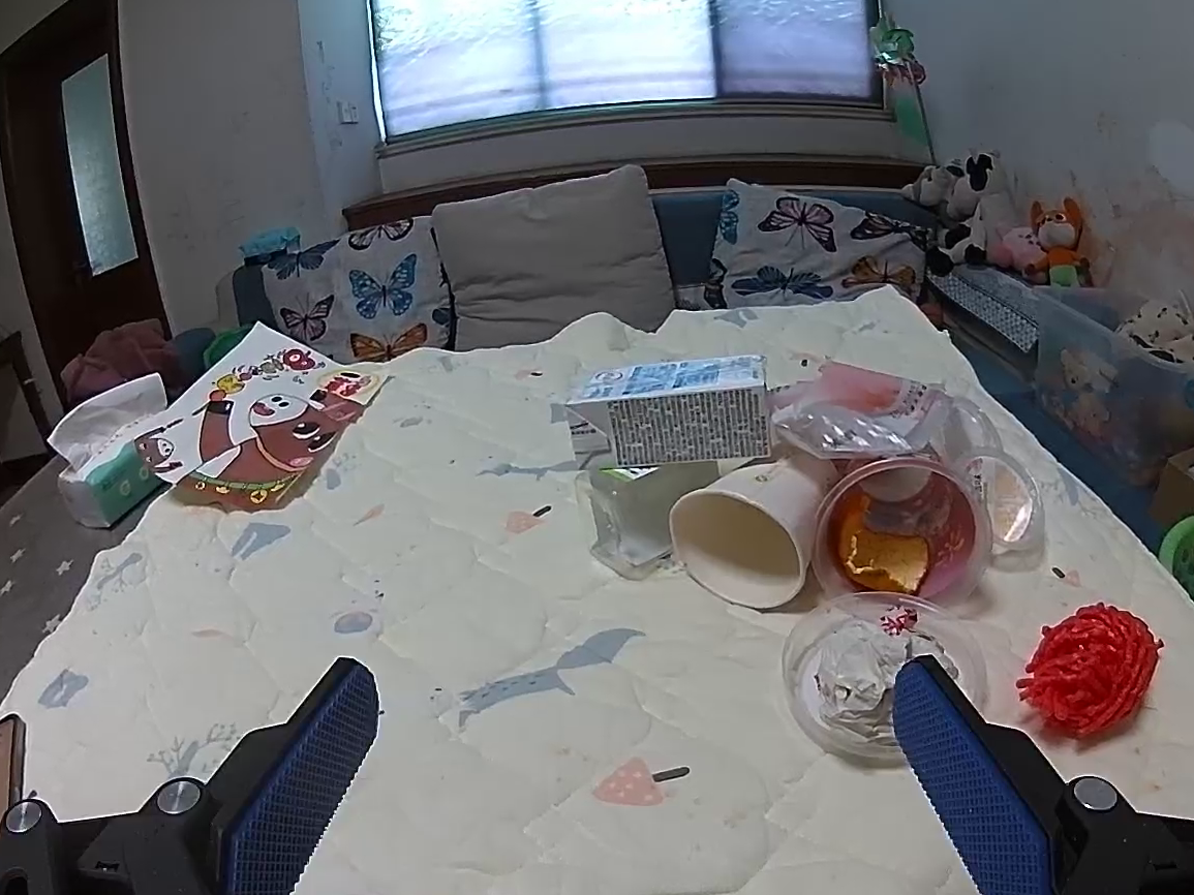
Operator: I'd like the distance from the camera to the cartoon picture sheet at pixel (x=259, y=418). In centimetres, please.
Robot: Approx. 53.4 cm.
Operator: Distance of the paper cup at pixel (x=742, y=533) from the lens (centimetres)?
Robot: Approx. 31.6 cm.
Operator: need width of the paper cup at pixel (x=742, y=533)
In centimetres, please.
Robot: Approx. 7.1 cm.
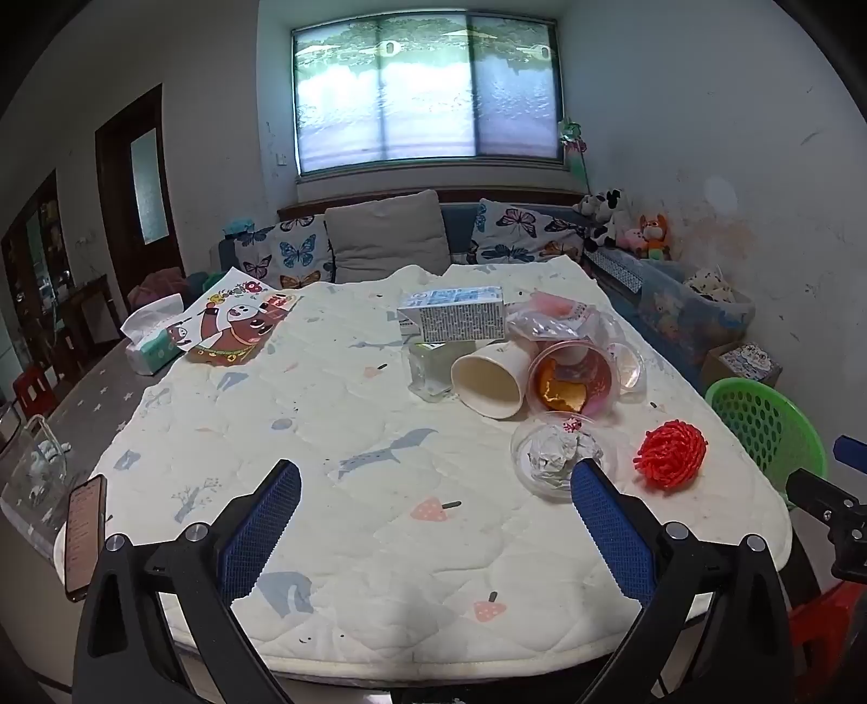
Operator: I'd like the distance from the camera to the paper cup at pixel (x=489, y=379). In centimetres, please.
Robot: Approx. 31.6 cm.
Operator: Distance of the cartoon picture sheet at pixel (x=239, y=311) from the lens (centimetres)?
Robot: Approx. 53.8 cm.
